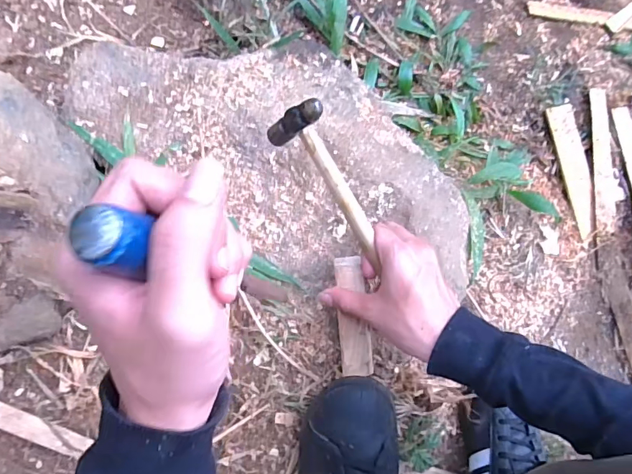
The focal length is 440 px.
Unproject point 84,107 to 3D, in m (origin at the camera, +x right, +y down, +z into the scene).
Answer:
(-0.201, -0.114, 0.431)

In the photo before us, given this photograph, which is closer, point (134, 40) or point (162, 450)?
point (162, 450)

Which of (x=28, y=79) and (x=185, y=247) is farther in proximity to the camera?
(x=28, y=79)

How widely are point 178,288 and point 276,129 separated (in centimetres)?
24.6

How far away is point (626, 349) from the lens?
25.20 inches

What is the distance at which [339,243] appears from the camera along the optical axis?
44.5 centimetres

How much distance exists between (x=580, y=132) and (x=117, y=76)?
26.72 inches

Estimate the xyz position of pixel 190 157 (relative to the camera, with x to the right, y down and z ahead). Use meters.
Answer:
(-0.115, -0.075, 0.446)

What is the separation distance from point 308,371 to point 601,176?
0.573m

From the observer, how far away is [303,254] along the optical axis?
17.60 inches

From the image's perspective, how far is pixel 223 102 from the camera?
17.53 inches

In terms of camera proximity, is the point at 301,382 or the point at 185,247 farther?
the point at 301,382

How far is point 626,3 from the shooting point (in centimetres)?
76.6

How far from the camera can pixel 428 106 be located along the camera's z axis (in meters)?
0.675

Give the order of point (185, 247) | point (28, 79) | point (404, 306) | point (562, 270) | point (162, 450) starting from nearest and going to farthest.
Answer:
point (185, 247) → point (162, 450) → point (404, 306) → point (28, 79) → point (562, 270)

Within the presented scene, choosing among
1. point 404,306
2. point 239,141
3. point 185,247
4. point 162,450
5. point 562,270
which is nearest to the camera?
point 185,247

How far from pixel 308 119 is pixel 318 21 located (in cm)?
33.4

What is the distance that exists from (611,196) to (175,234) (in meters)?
0.744

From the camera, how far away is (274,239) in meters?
0.450

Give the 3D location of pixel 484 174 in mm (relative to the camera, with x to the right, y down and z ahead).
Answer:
(227, -83, 572)

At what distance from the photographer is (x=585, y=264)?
0.658m

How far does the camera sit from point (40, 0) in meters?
0.525

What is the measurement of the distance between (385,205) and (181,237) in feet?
0.962
